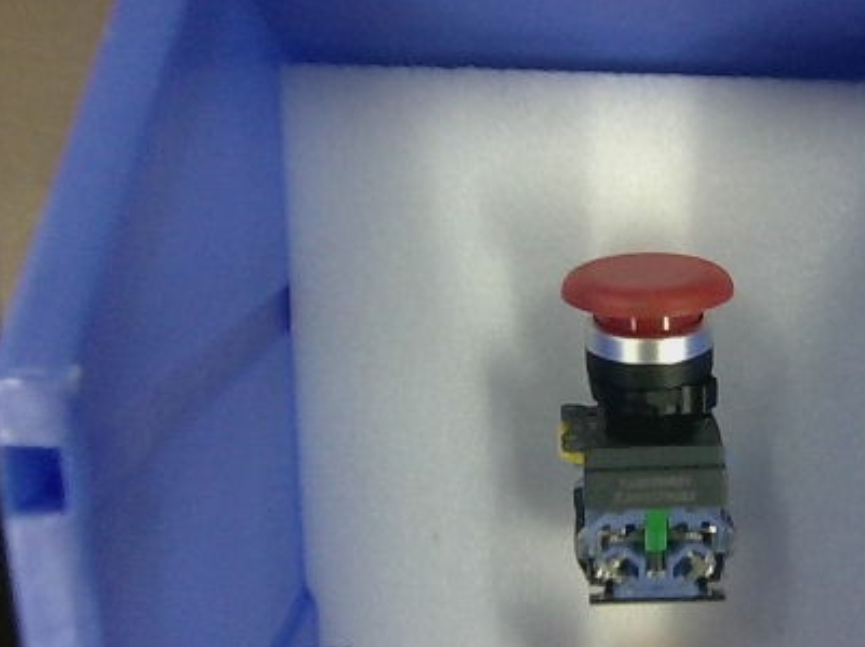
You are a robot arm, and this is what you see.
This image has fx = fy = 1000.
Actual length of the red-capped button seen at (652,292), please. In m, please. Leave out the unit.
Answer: 0.037
